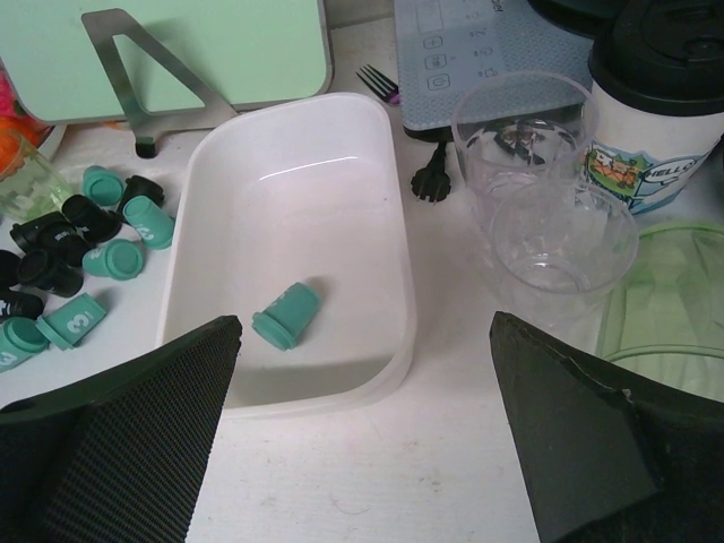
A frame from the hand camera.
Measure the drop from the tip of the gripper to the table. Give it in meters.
0.155 m
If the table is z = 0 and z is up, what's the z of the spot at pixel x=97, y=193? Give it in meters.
0.018 m
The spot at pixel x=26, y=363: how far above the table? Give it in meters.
0.000 m
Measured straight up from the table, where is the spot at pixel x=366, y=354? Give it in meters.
0.000 m
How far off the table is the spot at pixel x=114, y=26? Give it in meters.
0.134 m
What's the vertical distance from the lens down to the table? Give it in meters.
0.290 m
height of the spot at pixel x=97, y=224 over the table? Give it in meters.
0.018 m
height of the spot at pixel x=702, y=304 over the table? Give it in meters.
0.047 m
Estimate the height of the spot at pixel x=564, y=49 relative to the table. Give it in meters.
0.048 m
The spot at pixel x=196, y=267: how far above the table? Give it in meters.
0.044 m
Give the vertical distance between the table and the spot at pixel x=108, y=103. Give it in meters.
0.058 m
